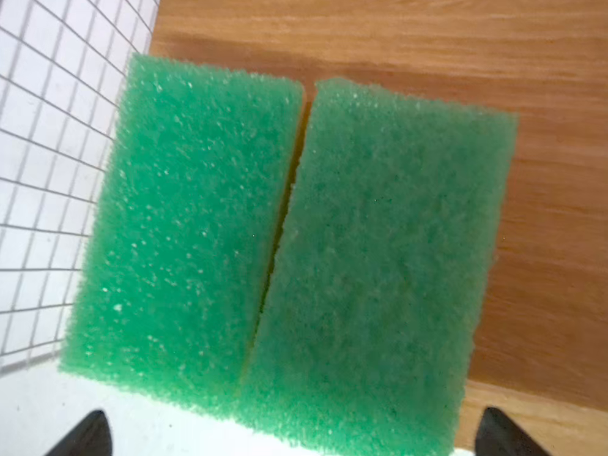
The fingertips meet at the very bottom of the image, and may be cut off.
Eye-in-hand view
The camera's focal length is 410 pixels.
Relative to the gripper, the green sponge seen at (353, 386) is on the right.
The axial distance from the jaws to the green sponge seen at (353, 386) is 1.2 inches.
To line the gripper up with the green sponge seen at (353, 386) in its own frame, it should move 0.8 inches to the right and 0.9 inches down.
